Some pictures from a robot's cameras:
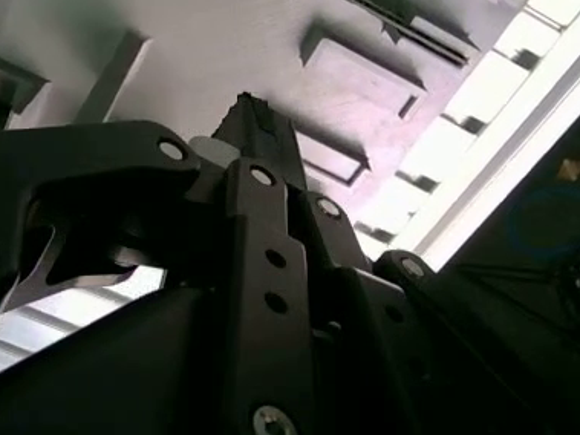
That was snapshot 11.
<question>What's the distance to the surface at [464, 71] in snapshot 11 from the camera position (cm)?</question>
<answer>It's about 29.2 cm away.</answer>
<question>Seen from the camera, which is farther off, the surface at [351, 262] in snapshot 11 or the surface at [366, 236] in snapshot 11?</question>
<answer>The surface at [366, 236] in snapshot 11, I'd say.</answer>
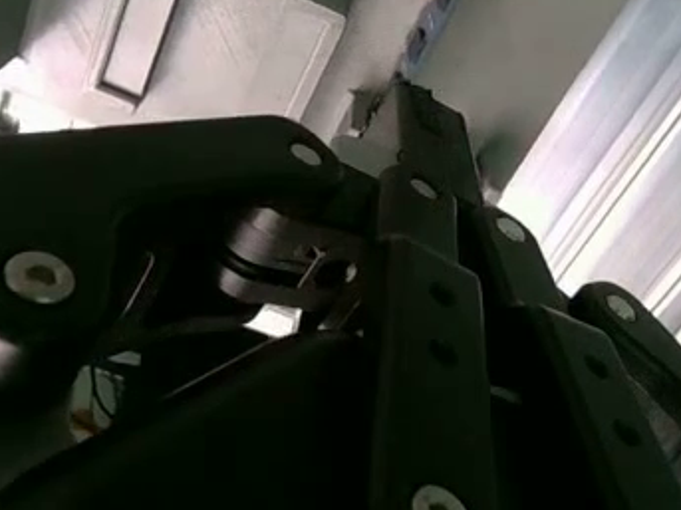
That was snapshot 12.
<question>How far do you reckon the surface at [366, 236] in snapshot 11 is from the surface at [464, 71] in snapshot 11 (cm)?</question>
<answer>My estimate is 10.9 cm.</answer>
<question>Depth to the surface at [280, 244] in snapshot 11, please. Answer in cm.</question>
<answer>Roughly 10.3 cm.</answer>
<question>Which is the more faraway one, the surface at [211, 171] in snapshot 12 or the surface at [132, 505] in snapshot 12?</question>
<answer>I think the surface at [211, 171] in snapshot 12.</answer>
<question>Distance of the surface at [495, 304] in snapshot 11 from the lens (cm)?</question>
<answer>About 134.7 cm.</answer>
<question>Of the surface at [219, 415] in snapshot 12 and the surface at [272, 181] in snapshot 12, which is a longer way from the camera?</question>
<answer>the surface at [272, 181] in snapshot 12</answer>
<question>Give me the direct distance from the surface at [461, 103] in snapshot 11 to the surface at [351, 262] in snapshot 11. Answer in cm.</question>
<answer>Close to 21.4 cm.</answer>
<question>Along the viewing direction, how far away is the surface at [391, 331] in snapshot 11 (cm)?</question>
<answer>Estimated at 9.5 cm.</answer>
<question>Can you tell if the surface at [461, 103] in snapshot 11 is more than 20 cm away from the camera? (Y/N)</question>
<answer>Y</answer>
